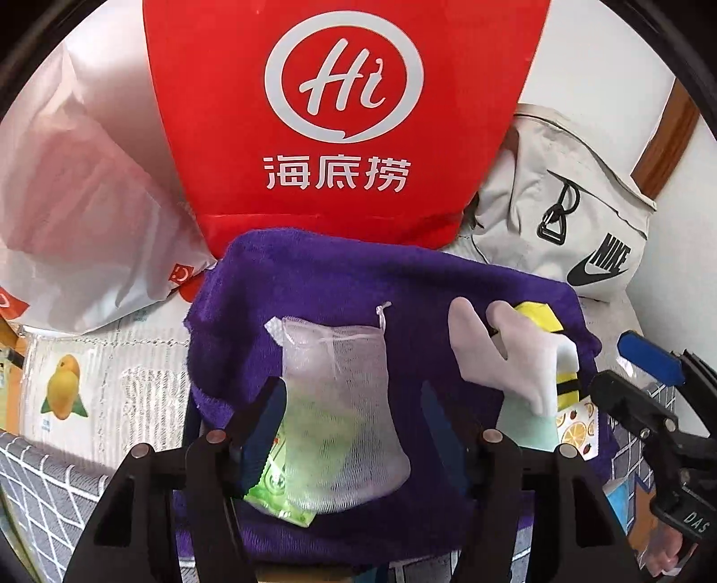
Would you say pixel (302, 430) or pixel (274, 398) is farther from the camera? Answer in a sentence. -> That's pixel (302, 430).
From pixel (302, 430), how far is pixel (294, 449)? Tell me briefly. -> ~1.1 cm
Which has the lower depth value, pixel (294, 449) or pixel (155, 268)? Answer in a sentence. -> Pixel (294, 449) is nearer the lens.
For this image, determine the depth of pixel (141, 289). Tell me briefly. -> Looks like 16.9 cm.
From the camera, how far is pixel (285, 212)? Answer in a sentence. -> It's about 19.2 cm away.
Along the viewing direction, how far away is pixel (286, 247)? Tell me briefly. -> 20.2 cm.
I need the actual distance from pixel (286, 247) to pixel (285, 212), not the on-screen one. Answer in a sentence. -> I'd say 2.7 cm.
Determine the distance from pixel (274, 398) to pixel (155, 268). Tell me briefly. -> Close to 16.6 cm.
